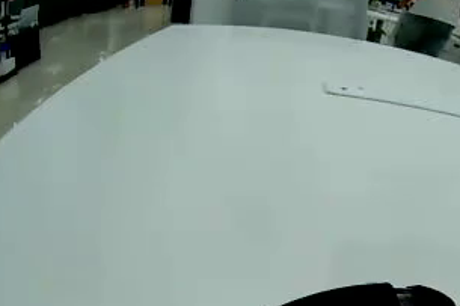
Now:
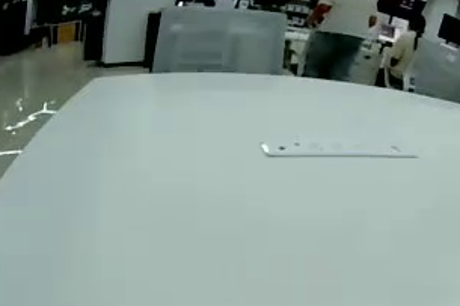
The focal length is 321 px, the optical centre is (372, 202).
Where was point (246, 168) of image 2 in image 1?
[299, 98]
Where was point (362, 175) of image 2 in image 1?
[423, 124]
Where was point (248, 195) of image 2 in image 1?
[293, 118]
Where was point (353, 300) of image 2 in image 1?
[375, 228]
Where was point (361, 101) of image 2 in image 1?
[437, 70]
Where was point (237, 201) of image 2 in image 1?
[279, 121]
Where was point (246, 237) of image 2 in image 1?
[276, 150]
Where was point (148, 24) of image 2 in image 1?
out of view
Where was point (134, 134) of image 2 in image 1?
[196, 65]
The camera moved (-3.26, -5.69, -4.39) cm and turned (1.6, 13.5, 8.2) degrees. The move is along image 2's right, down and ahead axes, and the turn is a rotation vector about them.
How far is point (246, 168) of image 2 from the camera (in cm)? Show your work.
Same point in image 1: (299, 98)
Lens distortion: too large to triangulate
Depth by eye ~ 41.2 cm
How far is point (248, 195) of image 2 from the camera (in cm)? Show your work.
Same point in image 1: (293, 118)
Lens distortion: too large to triangulate
Depth by eye ~ 36.2 cm
